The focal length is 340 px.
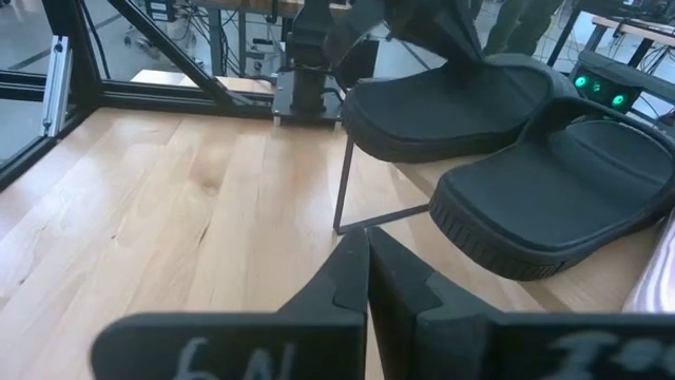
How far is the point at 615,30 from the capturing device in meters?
3.06

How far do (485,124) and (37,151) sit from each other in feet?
1.76

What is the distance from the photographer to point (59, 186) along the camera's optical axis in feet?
1.31

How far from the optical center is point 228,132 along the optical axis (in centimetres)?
54.7

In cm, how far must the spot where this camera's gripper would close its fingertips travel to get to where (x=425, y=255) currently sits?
29.8

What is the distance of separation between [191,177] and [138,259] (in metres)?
0.14

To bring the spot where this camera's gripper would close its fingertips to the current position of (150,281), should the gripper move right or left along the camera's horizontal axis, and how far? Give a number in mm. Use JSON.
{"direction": "left", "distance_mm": 183}

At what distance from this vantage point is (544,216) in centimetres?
17.5

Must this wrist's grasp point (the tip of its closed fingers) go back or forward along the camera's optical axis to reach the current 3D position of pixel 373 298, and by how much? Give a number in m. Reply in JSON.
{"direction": "back", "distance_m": 0.021}

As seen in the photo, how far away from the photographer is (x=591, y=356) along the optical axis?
0.04 metres

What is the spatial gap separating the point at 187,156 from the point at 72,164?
0.452ft

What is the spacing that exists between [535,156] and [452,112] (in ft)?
0.22

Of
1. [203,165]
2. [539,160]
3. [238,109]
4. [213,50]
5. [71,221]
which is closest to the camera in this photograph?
[539,160]

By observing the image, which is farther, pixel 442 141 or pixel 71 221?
pixel 71 221

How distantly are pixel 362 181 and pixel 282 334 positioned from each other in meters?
0.46

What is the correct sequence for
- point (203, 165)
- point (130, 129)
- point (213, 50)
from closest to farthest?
1. point (203, 165)
2. point (130, 129)
3. point (213, 50)

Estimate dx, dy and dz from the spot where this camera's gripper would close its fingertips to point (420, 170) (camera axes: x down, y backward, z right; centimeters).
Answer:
(-3.1, -11.3, 4.3)

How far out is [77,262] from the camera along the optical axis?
31.8cm

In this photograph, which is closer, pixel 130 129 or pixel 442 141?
pixel 442 141

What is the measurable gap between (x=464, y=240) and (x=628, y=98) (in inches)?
134.29

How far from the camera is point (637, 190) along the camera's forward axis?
0.673ft

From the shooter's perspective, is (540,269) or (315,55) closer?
(540,269)

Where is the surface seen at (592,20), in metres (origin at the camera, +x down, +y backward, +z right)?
(-1.626, -3.263, 2.456)

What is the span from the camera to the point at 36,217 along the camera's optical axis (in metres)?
0.36

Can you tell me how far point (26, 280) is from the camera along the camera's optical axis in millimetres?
297

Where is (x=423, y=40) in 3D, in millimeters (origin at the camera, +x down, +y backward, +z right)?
(-124, -285, 72)

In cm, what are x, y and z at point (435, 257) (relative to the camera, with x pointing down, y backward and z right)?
(7.6, -38.8, 11.1)
